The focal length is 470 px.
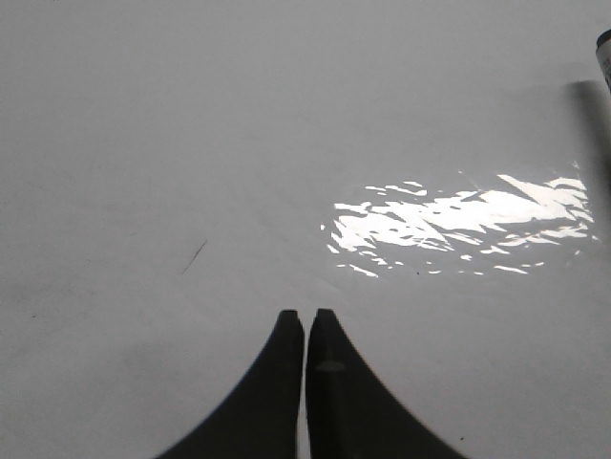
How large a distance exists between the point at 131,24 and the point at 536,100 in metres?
0.223

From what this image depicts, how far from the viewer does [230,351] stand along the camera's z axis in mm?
184

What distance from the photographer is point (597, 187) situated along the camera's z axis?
211 millimetres

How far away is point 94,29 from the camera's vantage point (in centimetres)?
27.2

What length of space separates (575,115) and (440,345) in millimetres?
134

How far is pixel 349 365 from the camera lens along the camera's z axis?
0.087 meters

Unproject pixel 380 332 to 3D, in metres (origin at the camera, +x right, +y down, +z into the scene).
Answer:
(0.029, 0.048, 0.185)

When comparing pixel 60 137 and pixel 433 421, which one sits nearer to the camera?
pixel 433 421

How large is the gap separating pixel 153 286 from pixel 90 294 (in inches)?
1.03

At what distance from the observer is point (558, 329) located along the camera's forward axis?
183 mm

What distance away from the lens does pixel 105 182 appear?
223mm

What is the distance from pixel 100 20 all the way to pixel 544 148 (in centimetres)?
25.0

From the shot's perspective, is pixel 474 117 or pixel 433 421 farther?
pixel 474 117

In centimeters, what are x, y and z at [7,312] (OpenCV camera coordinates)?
(-12.3, 4.2, 19.6)

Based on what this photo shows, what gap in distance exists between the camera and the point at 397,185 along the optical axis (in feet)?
0.709

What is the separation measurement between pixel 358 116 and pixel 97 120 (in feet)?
0.434

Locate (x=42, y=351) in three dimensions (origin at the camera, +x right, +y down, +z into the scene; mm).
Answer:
(-104, 55, 187)

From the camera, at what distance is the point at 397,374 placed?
177 millimetres

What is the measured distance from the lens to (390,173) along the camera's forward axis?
8.63 inches

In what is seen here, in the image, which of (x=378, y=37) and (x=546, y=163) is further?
(x=378, y=37)

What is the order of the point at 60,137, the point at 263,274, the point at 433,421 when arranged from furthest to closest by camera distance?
the point at 60,137 > the point at 263,274 > the point at 433,421

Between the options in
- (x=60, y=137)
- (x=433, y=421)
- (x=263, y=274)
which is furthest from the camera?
(x=60, y=137)

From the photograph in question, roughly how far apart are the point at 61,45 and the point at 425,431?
0.921 feet
